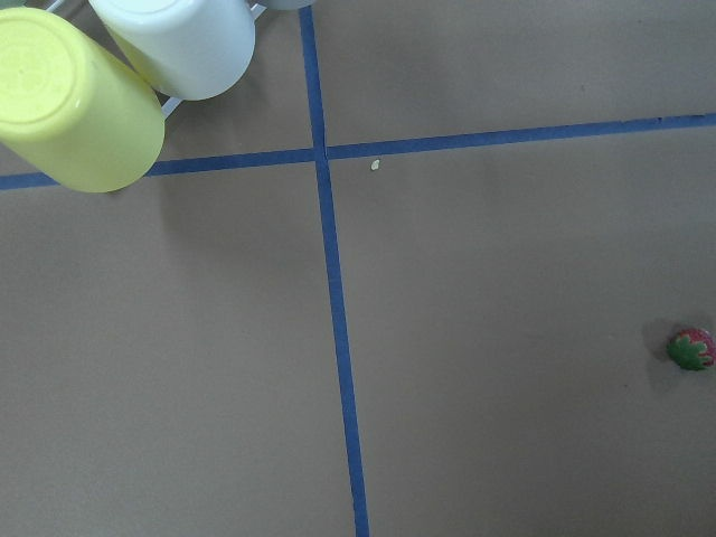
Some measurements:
**Not the pixel distance, the real one: how far is the spot at <346, 319> from the spot at <549, 105>?**
22.4 centimetres.

**i need the depth for the spot at <613, 59>**
40.0 centimetres.

**How far away from the viewer does the spot at <549, 105> sit?**
39.5 centimetres.

**How much distance separates the camera from the spot at <346, 319>?**
38.0 centimetres.

**need distance the spot at <338, 285> to the spot at <192, 455>**
15.8 centimetres.

**depth of the spot at <192, 455>**
36.9 centimetres.

**what is distance of the spot at <338, 285> to the camera**
37.9 centimetres.

